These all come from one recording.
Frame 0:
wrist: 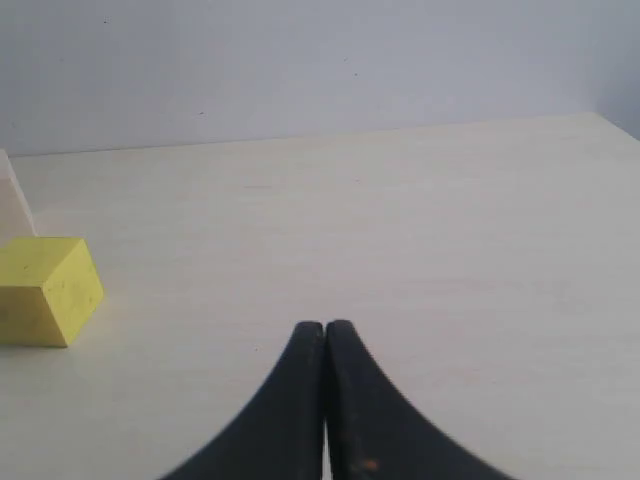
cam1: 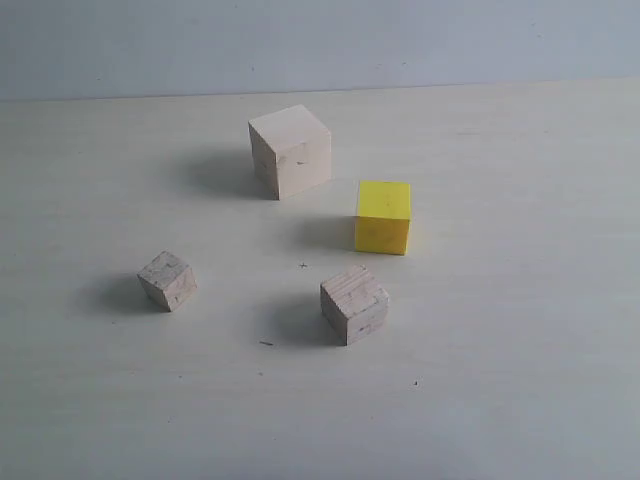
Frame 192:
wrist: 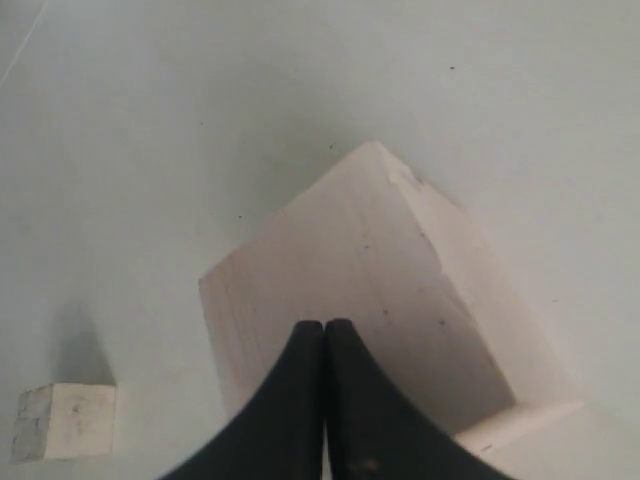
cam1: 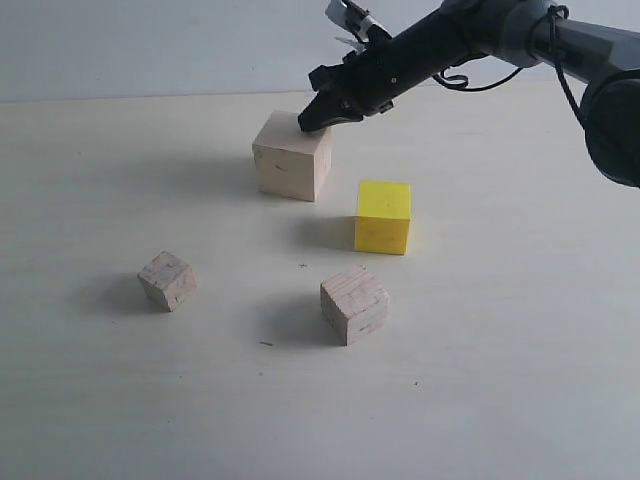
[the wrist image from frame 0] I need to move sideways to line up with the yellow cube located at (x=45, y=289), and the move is 0.192 m to the left.
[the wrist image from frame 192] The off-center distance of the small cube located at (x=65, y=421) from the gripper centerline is 0.145 m to the left.
